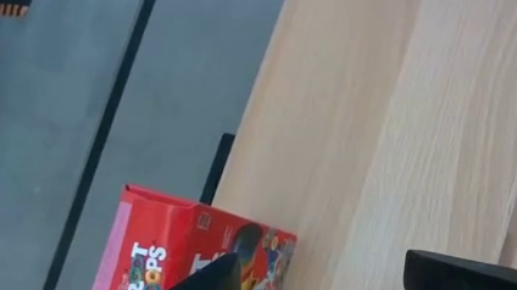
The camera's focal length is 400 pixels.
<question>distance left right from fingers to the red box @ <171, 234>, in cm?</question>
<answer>Estimate: 5.7 cm left.</answer>
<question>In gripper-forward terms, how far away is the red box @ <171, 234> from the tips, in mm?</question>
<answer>53 mm along the approach axis.</answer>
